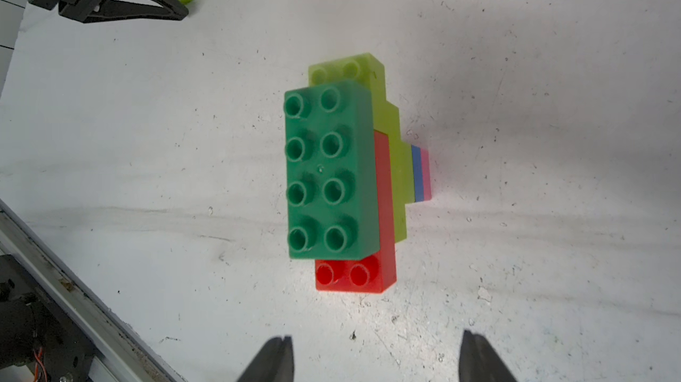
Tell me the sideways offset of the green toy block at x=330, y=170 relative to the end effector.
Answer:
Measured left/right from the fingertips, the green toy block at x=330, y=170 sits 0.018 m to the left.
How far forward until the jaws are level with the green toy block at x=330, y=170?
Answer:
Only counting the approach direction, the green toy block at x=330, y=170 is forward of the fingertip plane by 0.059 m.
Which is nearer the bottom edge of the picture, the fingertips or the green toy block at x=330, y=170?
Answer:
The fingertips are nearer the bottom of the picture than the green toy block at x=330, y=170.
